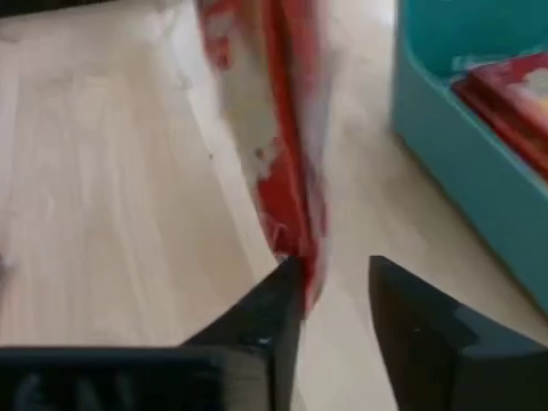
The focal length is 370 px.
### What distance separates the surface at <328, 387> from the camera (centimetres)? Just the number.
18.1

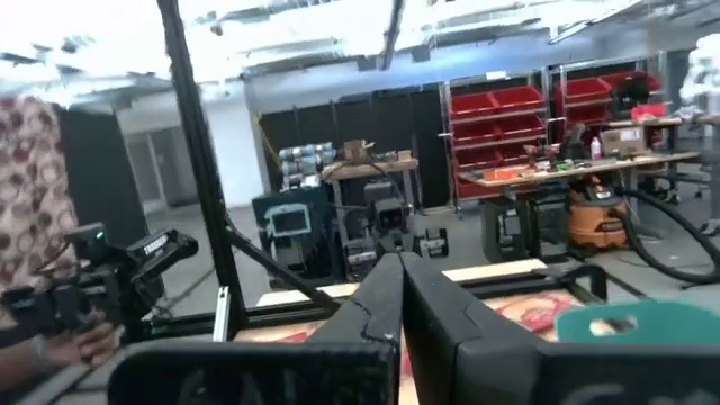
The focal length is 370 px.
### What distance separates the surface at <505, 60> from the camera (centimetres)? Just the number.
396.9

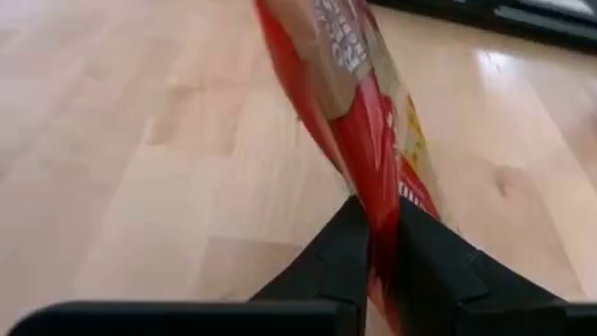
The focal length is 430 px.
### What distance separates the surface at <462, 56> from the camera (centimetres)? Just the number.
36.3

